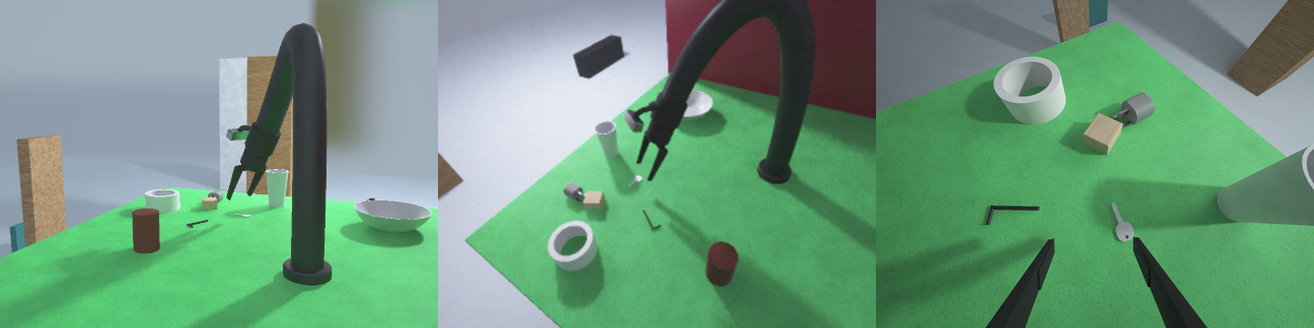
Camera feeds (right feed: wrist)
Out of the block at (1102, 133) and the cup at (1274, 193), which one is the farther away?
The block.
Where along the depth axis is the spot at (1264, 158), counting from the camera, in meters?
0.237 m.
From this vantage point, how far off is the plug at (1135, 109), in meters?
0.235 m.
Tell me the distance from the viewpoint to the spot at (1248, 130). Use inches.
10.1 in.
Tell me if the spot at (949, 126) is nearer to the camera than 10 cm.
No.
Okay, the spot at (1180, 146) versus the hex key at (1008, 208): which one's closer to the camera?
The hex key at (1008, 208).
